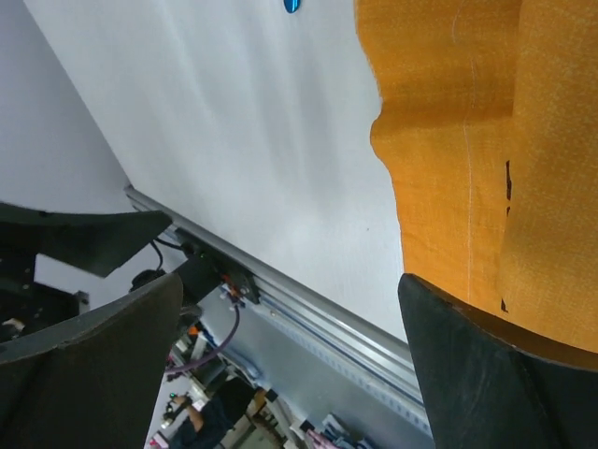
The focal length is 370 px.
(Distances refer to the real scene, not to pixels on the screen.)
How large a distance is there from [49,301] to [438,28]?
0.288 m

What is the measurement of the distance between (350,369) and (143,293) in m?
0.389

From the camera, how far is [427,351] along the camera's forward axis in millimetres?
118

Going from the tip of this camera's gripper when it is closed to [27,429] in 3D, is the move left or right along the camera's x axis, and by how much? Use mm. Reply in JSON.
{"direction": "left", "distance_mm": 44}

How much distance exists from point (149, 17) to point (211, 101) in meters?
0.083

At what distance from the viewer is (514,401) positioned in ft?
0.234

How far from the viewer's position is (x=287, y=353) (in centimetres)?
61.6

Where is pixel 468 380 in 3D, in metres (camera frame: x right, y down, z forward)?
(0.042, 0.038, 0.090)

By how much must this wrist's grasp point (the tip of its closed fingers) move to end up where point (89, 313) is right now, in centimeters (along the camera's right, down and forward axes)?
(-5.2, 0.3, -5.2)

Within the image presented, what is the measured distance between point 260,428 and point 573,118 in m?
3.040

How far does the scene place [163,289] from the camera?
0.126 meters

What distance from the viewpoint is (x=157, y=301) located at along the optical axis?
12.0cm

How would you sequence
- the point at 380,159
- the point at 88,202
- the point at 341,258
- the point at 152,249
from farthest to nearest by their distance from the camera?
the point at 152,249 > the point at 88,202 > the point at 341,258 > the point at 380,159

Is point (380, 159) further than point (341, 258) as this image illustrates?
No

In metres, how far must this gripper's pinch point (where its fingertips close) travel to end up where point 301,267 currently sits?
0.236

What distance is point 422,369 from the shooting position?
12.2cm

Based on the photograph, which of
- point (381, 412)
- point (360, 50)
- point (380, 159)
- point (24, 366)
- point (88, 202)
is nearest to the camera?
point (24, 366)

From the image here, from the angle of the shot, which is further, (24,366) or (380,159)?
(380,159)

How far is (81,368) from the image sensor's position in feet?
0.255

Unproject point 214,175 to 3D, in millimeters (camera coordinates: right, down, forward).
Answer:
(-91, -56, 395)

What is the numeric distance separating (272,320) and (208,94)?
356mm

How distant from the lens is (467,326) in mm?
91

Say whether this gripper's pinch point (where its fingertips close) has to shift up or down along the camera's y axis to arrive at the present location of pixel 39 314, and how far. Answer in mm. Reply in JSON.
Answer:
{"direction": "down", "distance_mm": 38}

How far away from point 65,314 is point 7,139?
489 mm

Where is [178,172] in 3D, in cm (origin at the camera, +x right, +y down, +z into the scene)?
(-15.2, -7.0, 46.5)

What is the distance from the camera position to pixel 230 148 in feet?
1.093

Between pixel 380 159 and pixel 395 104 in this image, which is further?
pixel 380 159
